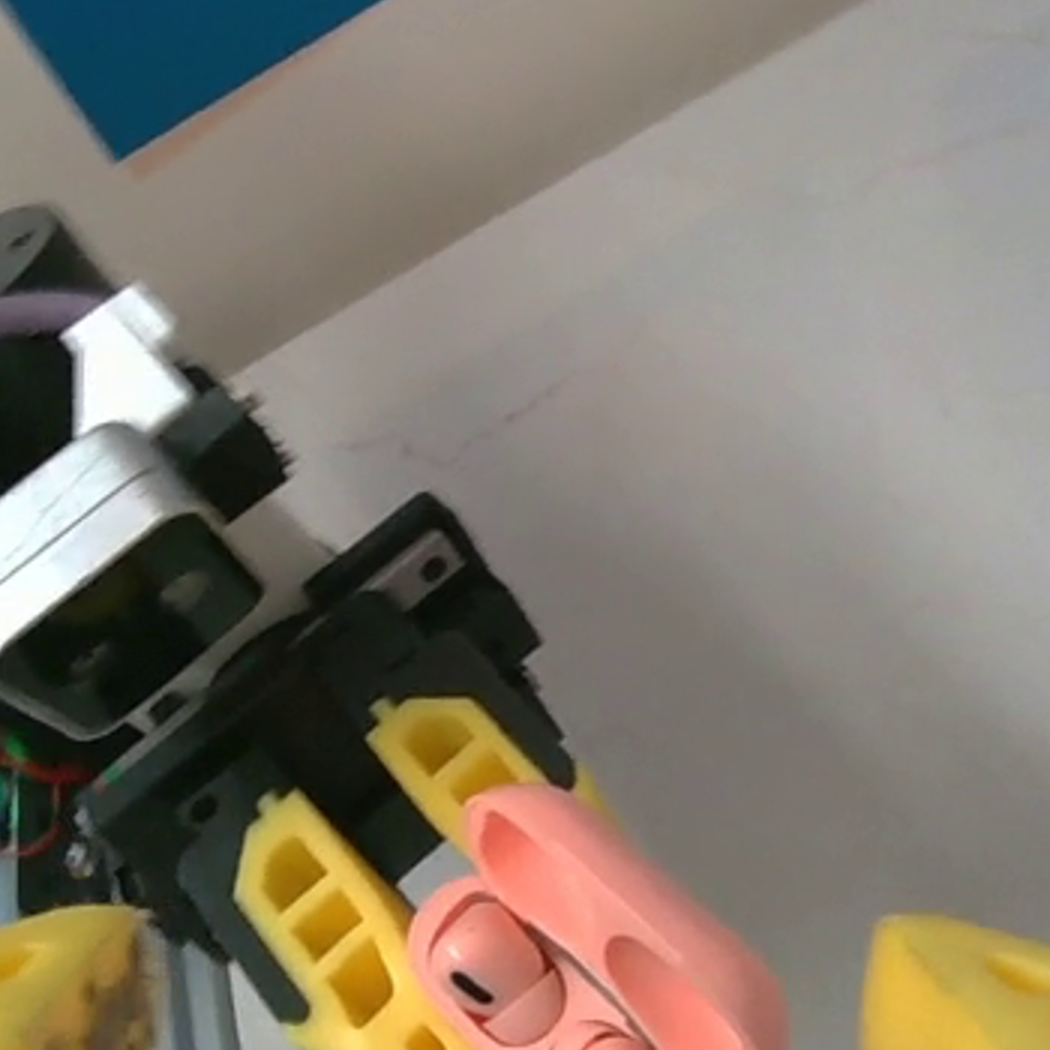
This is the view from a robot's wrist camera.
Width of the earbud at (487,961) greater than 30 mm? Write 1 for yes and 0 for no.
0
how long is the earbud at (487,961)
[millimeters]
Looks like 21 mm.
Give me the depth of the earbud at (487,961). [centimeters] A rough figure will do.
18 cm from the camera.
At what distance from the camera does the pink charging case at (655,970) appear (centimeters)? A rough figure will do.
That's 16 cm.
